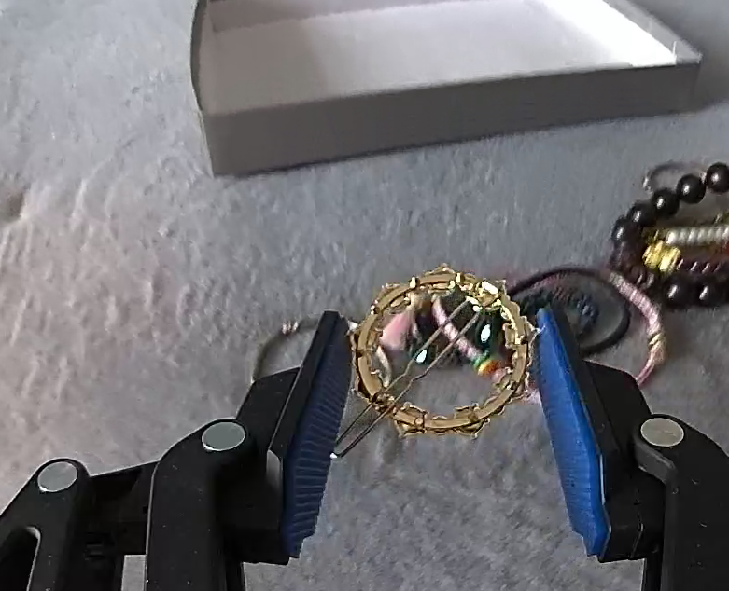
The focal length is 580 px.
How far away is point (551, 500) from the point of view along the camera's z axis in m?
0.162

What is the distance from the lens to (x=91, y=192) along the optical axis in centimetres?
26.3

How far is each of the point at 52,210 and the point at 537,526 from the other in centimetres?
25.0

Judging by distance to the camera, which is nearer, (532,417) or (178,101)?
(532,417)

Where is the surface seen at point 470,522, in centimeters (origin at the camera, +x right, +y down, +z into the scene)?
(2.9, 6.8, 16.0)

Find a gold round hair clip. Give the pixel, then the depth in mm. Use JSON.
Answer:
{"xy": [441, 358], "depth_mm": 198}

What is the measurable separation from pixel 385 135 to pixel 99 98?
191mm

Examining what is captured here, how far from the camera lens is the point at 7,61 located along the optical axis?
13.78 inches

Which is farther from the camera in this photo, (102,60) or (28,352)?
(102,60)

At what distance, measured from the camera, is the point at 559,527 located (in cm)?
15.5

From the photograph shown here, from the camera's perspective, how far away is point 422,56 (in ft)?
1.135

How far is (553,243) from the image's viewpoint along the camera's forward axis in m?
0.235

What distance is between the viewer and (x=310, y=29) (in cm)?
37.5

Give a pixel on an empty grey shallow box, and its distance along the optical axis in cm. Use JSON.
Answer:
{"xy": [446, 64], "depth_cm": 33.7}

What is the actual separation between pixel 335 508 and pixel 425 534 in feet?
0.089

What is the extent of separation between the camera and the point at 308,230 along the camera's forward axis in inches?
9.60

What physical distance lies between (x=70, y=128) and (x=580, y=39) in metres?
0.352

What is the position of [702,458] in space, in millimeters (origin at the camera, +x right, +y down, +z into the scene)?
(45, 25, 68)

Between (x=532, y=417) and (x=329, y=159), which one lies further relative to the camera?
(x=329, y=159)
